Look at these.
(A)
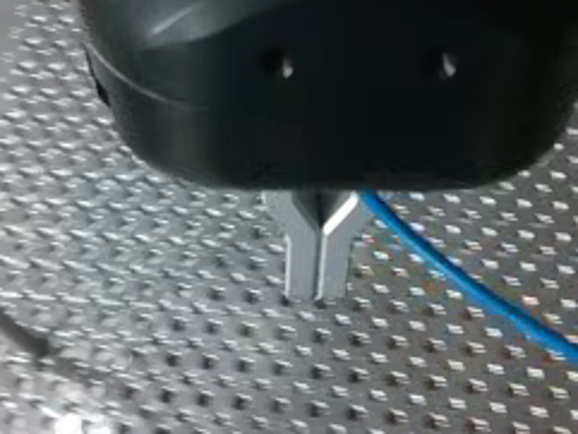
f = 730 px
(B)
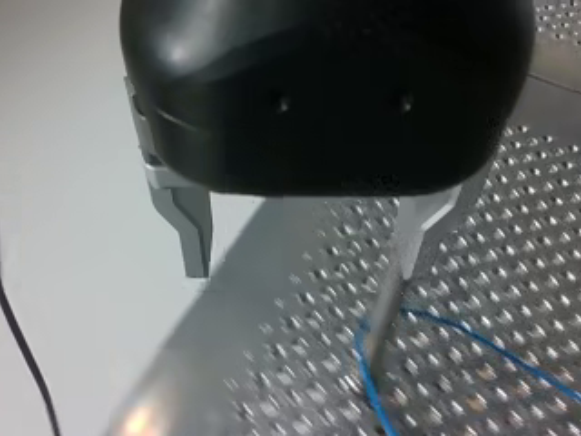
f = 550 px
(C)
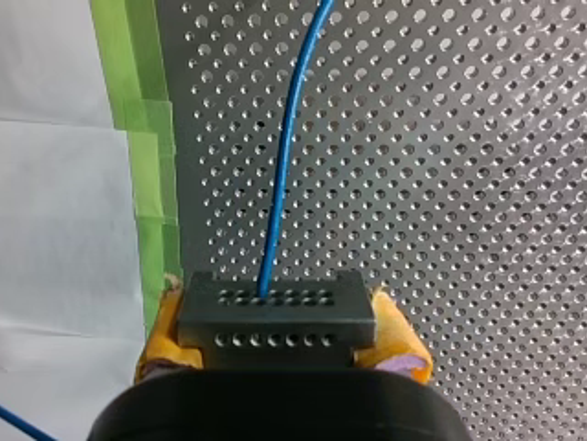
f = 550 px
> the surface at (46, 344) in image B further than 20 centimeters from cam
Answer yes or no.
yes
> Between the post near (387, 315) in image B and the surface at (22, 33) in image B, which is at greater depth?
the surface at (22, 33) in image B
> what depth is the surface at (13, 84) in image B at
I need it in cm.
45.2 centimeters
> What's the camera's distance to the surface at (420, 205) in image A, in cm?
43.1 centimeters
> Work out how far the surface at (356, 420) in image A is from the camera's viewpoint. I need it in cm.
37.9 centimeters
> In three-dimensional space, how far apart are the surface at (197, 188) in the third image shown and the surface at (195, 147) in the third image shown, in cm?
3.8 centimeters
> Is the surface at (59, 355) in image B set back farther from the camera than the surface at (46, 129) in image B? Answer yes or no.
no
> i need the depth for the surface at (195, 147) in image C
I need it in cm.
46.6 centimeters
